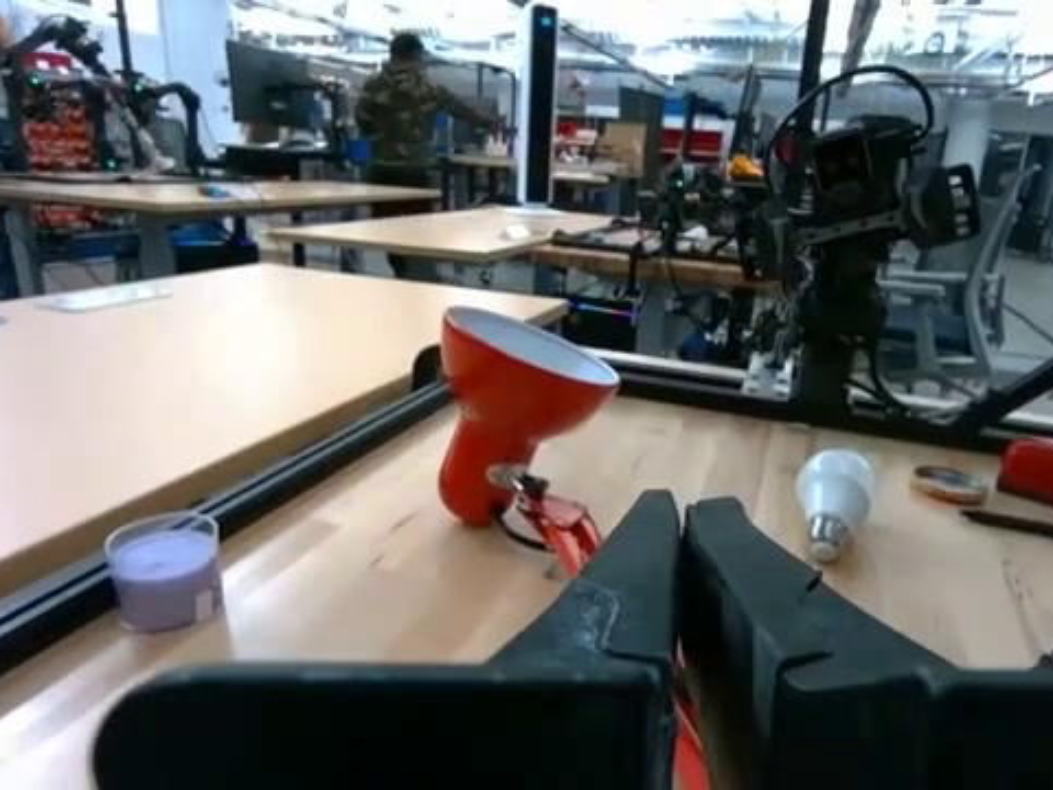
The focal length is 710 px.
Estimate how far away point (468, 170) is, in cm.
451.7
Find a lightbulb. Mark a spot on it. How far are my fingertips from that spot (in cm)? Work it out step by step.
Where the fingertips would meet: at (683, 525), depth ≈ 11.0 cm
Lightbulb: at (834, 479), depth ≈ 50.6 cm
Forward = object depth - fingertip depth = 50.6 - 11.0 = 39.6 cm
Right of the fingertips ≈ 14.5 cm
Down from the fingertips ≈ 3.6 cm
Straight-line distance = √(forward² + right² + down²) = √(39.6² + 14.5² + 3.6²) = 42.3 cm
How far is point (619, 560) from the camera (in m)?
0.079
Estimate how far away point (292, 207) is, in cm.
269.2
